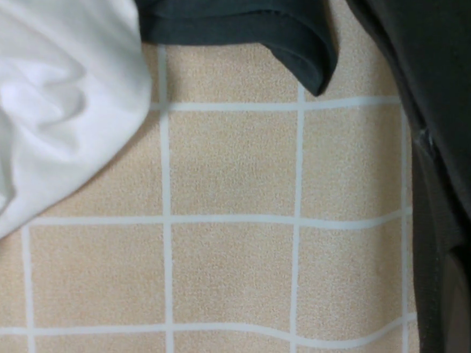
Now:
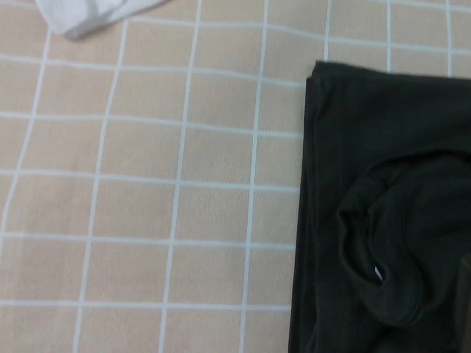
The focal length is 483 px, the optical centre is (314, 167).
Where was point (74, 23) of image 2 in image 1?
out of view
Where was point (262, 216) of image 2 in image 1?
out of view
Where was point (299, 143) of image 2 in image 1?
out of view
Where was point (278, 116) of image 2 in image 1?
out of view
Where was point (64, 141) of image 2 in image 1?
out of view
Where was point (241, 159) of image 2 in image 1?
out of view
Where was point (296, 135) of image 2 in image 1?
out of view
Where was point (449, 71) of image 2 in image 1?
out of view
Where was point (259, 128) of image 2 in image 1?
out of view
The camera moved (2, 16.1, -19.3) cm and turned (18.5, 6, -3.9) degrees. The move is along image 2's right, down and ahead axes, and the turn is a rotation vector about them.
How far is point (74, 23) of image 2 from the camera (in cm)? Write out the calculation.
Same point in image 1: out of view, so can't triangulate
Estimated depth ~ 31.2 cm
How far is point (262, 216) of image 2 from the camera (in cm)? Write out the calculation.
Same point in image 1: out of view, so can't triangulate
Estimated depth ~ 31.5 cm
